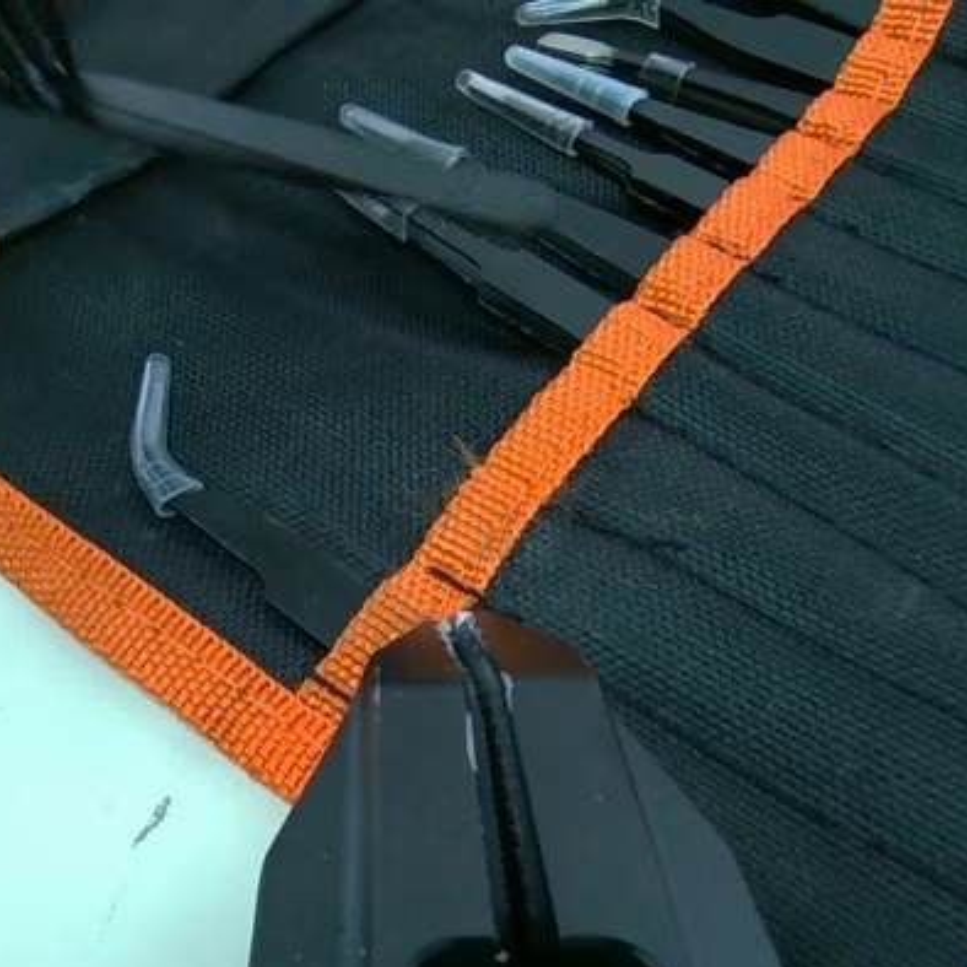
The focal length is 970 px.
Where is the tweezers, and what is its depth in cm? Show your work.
Pixel: (752, 104)
Endpoints: (537, 44), (802, 117)
Span in the image = sqrt((802 - 537)**2 + (117 - 44)**2) = 275 px
Actual span ~ 4.5 cm
Depth = focal length * actual span / span in the image = 970 * 4.5 / 275 = 15.9 cm
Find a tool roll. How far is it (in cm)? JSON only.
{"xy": [823, 496], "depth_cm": 11.1}
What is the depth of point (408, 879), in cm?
6.0
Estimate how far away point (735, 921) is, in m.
0.061
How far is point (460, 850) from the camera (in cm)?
6.2
